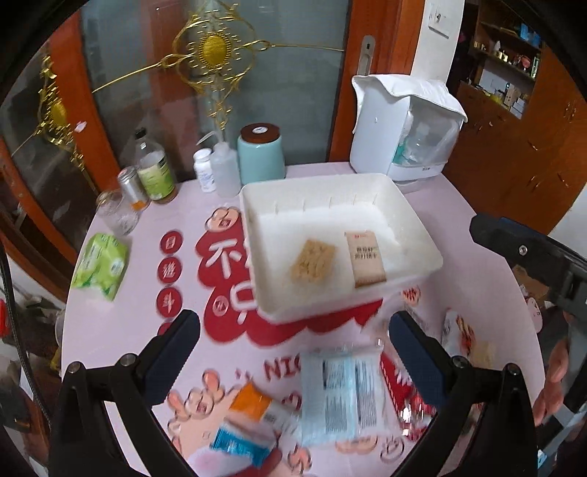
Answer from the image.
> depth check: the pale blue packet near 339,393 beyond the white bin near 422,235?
no
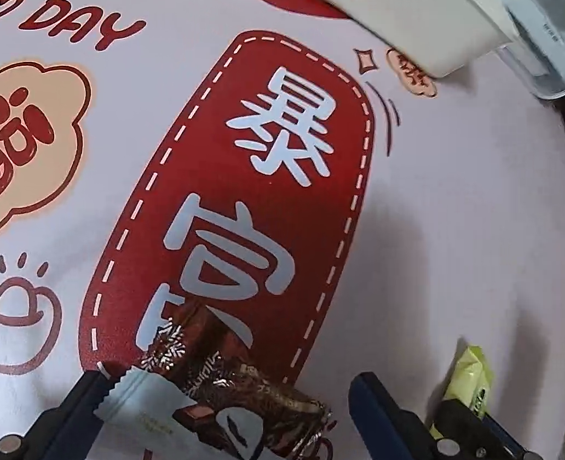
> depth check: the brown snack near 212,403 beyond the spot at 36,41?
no
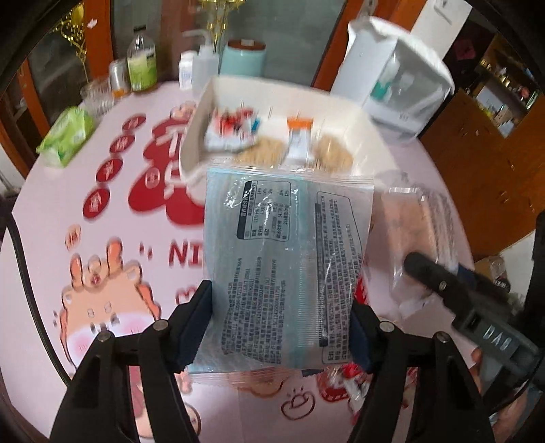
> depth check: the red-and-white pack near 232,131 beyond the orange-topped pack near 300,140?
no
